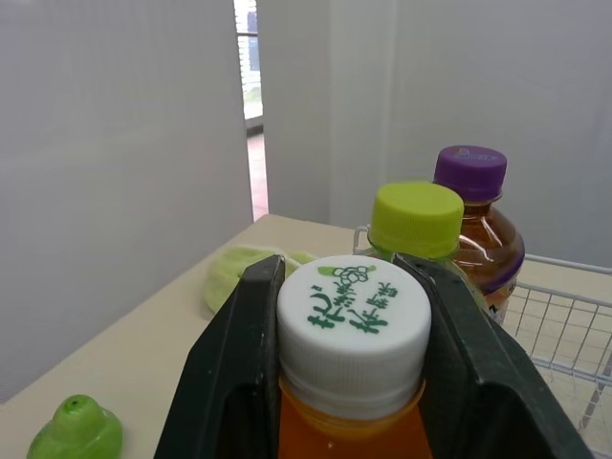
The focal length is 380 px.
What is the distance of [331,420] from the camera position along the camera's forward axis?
0.233ft

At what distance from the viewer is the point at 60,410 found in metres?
0.310

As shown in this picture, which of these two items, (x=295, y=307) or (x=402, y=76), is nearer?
(x=295, y=307)

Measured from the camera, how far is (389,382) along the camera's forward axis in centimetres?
6.7

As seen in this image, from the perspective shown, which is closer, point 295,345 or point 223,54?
point 295,345

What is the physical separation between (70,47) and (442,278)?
60.7 cm

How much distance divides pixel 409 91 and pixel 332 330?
85.8 cm

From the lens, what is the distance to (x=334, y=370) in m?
0.066

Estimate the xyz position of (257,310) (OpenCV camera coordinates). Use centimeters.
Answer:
(-0.9, 1.5, 7.0)

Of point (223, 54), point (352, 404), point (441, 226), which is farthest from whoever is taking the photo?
point (223, 54)

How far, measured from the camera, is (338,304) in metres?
0.074

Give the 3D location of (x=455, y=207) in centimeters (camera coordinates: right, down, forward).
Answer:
(4.4, -0.6, 11.2)

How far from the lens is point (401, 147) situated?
877mm

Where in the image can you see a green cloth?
(238,268)

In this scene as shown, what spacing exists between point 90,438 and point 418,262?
33.9 centimetres

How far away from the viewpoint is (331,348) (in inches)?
2.54

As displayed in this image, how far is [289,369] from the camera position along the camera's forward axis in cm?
7.2

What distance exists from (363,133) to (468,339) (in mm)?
874
